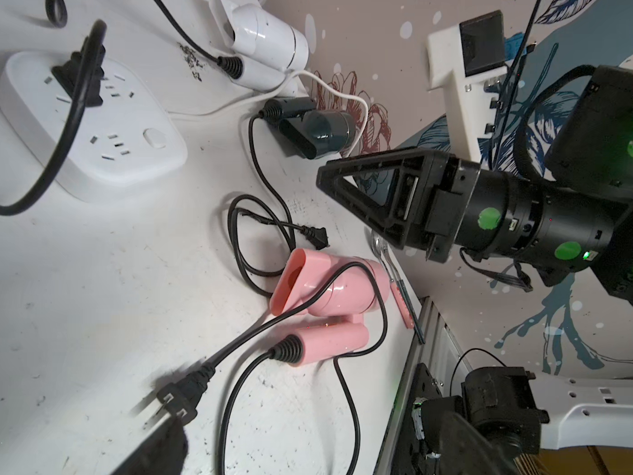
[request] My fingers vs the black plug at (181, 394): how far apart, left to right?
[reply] left by 3.3 inches
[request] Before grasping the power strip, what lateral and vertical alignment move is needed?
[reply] left by 5.2 inches and up by 2.1 inches
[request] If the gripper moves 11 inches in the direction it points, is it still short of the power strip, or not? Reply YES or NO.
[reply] NO
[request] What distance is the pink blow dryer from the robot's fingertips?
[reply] about 9.3 inches
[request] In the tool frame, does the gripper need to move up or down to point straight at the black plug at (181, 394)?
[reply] down
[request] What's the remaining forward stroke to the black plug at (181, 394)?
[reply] about 3.0 inches
